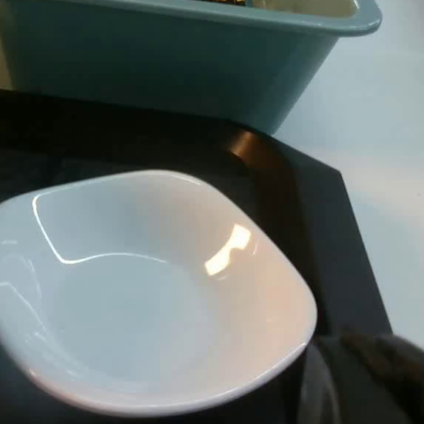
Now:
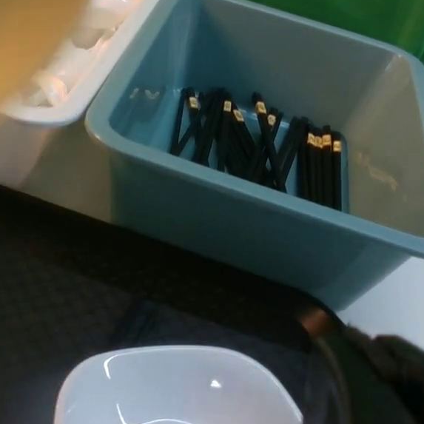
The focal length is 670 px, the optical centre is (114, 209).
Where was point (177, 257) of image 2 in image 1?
[91, 112]
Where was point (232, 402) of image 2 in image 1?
[175, 224]
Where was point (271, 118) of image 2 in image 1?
out of view
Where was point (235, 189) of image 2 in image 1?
[134, 2]
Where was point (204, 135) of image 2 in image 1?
hidden
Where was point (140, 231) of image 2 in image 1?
[46, 93]
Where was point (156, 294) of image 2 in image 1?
[75, 150]
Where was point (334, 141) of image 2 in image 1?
out of view
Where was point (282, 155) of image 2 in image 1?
hidden
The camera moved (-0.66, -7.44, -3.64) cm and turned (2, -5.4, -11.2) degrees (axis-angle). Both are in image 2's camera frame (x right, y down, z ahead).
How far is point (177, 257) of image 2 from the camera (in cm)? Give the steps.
In image 1: (91, 112)
Lens distortion: small
With the camera's turn undone = (91, 112) rotated by (-2, 5.4, 11.2) degrees = (171, 139)
Parallax in y = 139 - 257 = -118 px
Pixels from centre = 139 - 209 = -70 px
Depth = (focal length × move down - pixels from centre × move ahead) / parallax = (670 × (-7.44) - (-70) × (-3.64)) / (-118) = (-4984.8 - 254.8) / (-118) = -5239.6 / (-118) = 44.4 cm
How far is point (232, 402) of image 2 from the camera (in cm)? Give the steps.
In image 1: (175, 224)
Lens distortion: small
With the camera's turn undone = (175, 224) rotated by (-2, 5.4, 11.2) degrees = (233, 266)
Parallax in y = 266 - 402 = -136 px
Pixels from centre = 266 - 209 = 57 px
Depth = (focal length × move down - pixels from centre × move ahead) / parallax = (670 × (-7.44) - 57 × (-3.64)) / (-136) = (-4984.8 - (-207.48)) / (-136) = -4777.32 / (-136) = 35.1 cm
